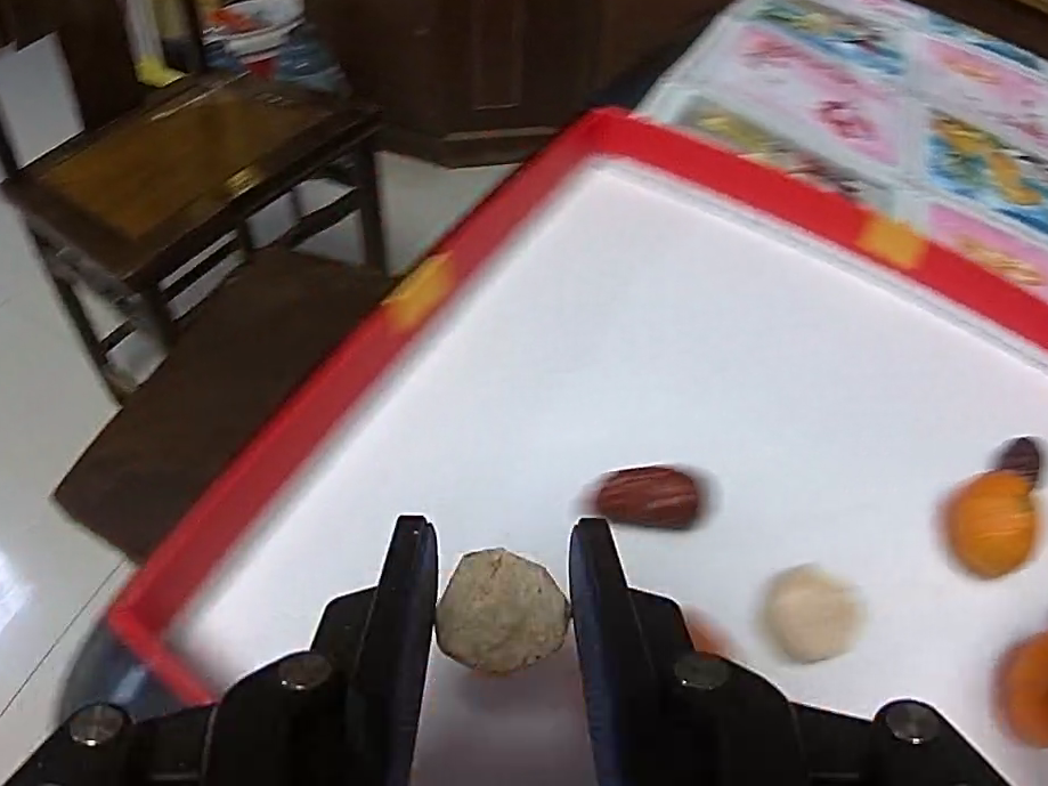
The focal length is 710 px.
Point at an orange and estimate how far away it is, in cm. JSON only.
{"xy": [994, 518], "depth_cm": 16.1}
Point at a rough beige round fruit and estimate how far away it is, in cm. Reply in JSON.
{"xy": [500, 616], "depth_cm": 11.5}
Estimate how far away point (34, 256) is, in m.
1.477
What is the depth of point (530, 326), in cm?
23.1
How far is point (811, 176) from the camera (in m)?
0.328
